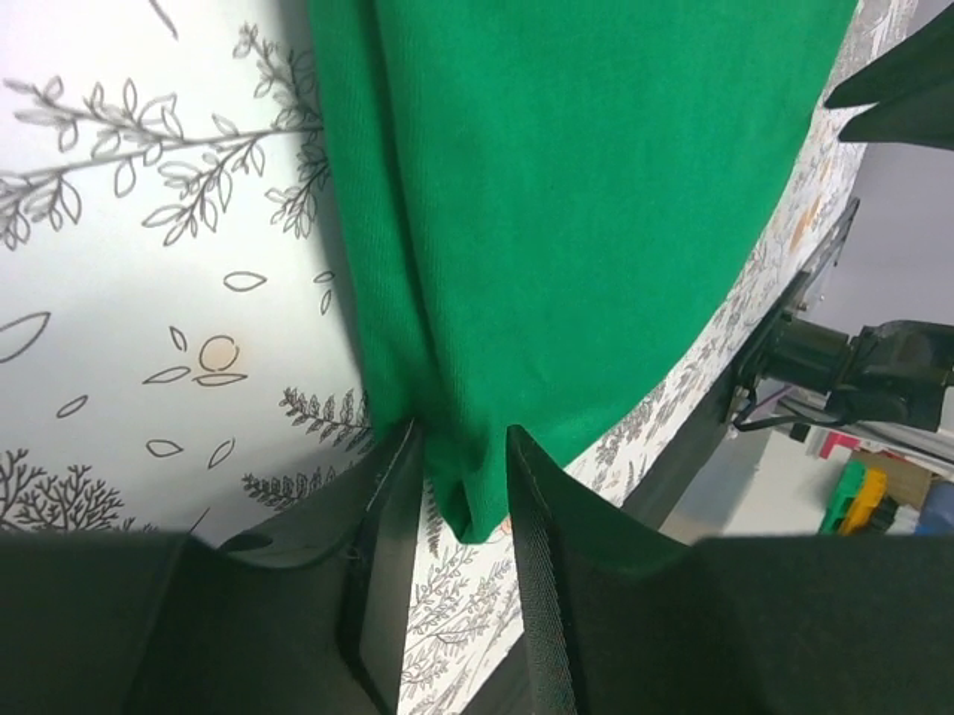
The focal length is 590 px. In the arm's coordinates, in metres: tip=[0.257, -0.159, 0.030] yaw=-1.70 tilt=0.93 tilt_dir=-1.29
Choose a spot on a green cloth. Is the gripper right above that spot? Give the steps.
Green cloth: at (561, 172)
Going straight down, the gripper lands at: (459, 433)
Gap right in the image ≈ 0.039 m
Gap up in the image ≈ 0.058 m
Image right, in the arm's axes = (cos(yaw), sin(yaw)) = (cos(-1.70), sin(-1.70)) = (-0.129, -0.992)
Image up, in the arm's axes = (-sin(yaw), cos(yaw)) = (0.992, -0.129)
Move = gap right × image right + gap up × image up = 0.039 × (-0.129, -0.992) + 0.058 × (0.992, -0.129) = (0.053, -0.046) m
New position = tip + move = (0.257, -0.159) + (0.053, -0.046) = (0.310, -0.205) m
Distance to move = √(0.053² + (-0.046)²) = 0.070 m
Lined up (within 0.02 m)? 0.070 ≥ 0.02, so no
